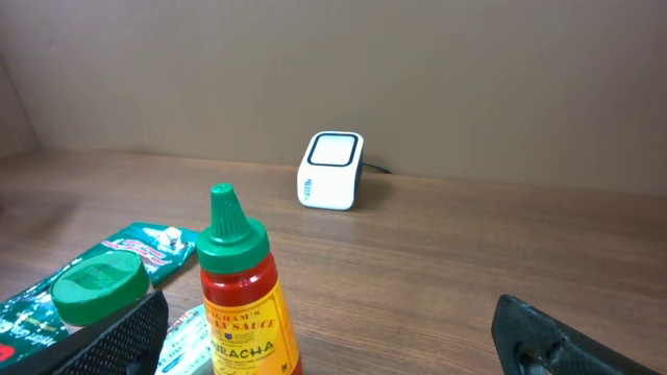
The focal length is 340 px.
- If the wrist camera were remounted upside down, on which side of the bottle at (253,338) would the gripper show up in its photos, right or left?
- Left
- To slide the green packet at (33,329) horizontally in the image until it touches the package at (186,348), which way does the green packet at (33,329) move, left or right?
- Right
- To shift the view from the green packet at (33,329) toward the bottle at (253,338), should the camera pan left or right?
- Right
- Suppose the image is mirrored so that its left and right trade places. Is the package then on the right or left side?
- Right
